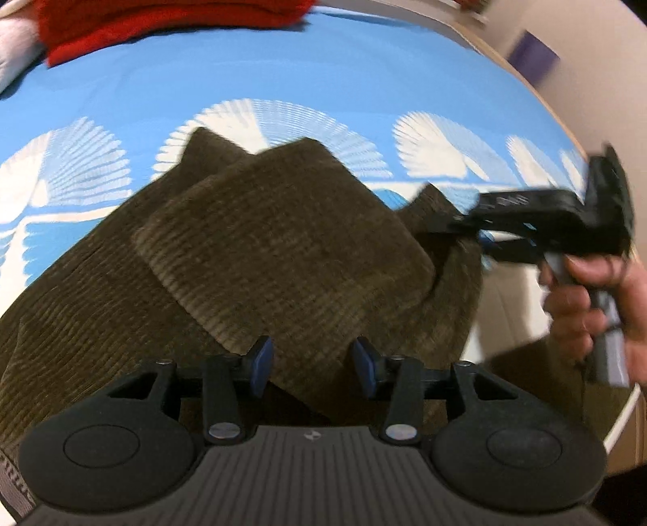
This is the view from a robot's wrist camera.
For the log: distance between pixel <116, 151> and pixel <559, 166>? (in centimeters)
Roughly 94.6 centimeters.
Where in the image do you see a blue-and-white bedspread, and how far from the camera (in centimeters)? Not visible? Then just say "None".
<323, 81>, 42.5 centimeters
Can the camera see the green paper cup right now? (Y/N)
N.
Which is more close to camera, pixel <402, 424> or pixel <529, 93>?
Pixel <402, 424>.
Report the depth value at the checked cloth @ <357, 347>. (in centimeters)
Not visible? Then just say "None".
None
